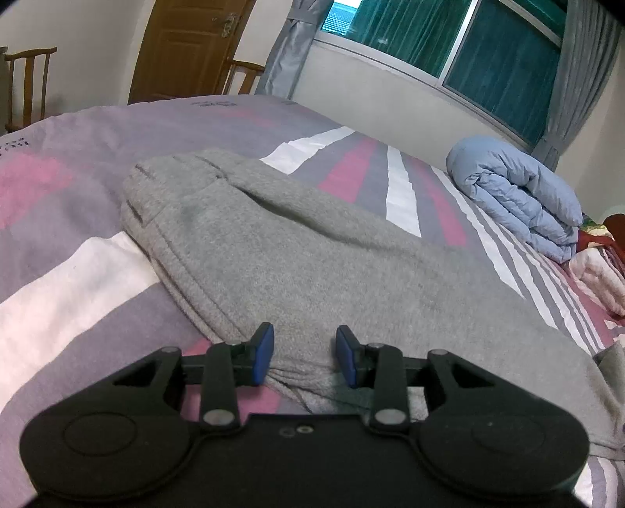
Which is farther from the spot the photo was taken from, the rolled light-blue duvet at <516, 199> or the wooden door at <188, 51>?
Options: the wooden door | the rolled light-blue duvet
the wooden door
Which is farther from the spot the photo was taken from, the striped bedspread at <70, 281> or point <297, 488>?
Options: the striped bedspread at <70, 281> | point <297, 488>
the striped bedspread at <70, 281>
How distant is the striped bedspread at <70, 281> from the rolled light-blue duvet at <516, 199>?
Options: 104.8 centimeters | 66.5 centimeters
104.8 centimeters
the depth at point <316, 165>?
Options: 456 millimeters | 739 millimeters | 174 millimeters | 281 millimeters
456 millimeters
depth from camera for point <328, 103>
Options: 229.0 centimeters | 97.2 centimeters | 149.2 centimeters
149.2 centimeters
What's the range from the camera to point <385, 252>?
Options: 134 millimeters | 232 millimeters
232 millimeters
